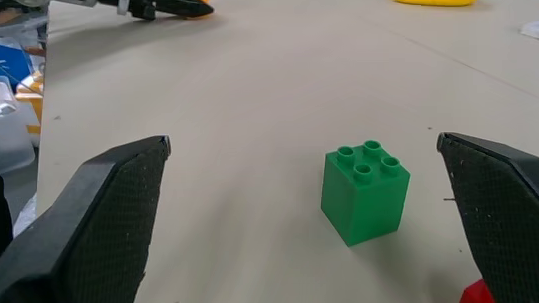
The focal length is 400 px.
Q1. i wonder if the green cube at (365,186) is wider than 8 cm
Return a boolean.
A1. False

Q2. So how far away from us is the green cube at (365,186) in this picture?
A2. 7.3 in.

